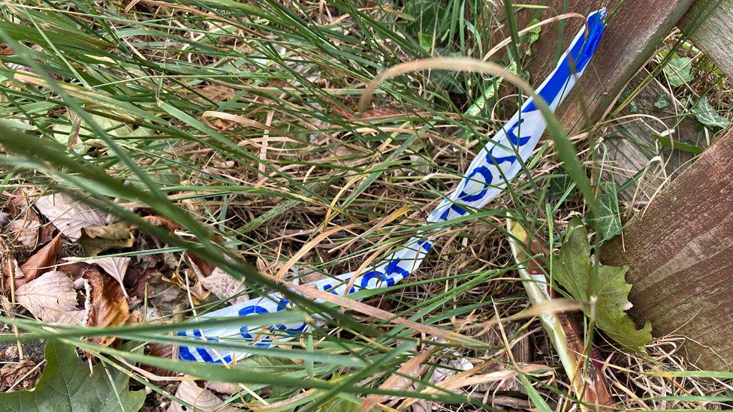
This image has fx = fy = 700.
- From the image, estimate how long the maple-shaped leaf seen at (598, 288) really is. Measure in inches. Just the number.
= 5.5
- How much jaw opening does the dead leaf seen at (106, 303) require? Measure in inches. Just the number.
= 1.6
- For this image, determine the depth of the dead leaf seen at (106, 303). Measure in inches. Just the number.
= 30.8
- What is the distance between the camera and the maple-shaped leaf seen at (598, 288)? Measure in inches. Just the number.
= 28.3
